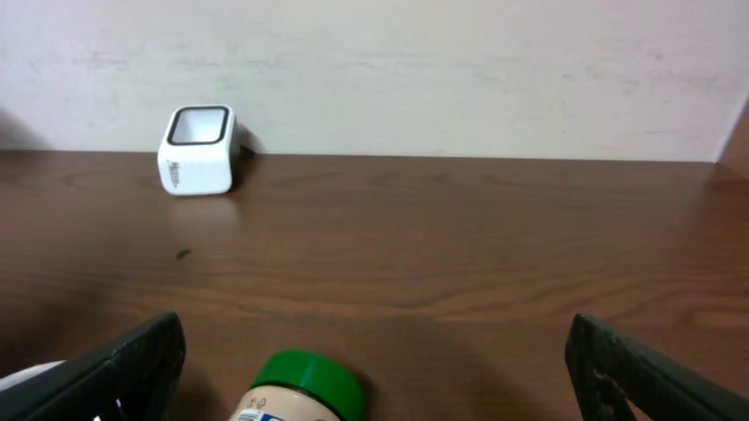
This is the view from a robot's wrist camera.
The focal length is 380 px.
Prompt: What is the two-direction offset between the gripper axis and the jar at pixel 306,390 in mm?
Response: Left by 34 millimeters; down by 95 millimeters.

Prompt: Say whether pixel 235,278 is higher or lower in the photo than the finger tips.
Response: Higher.

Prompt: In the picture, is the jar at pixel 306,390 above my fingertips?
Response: No.

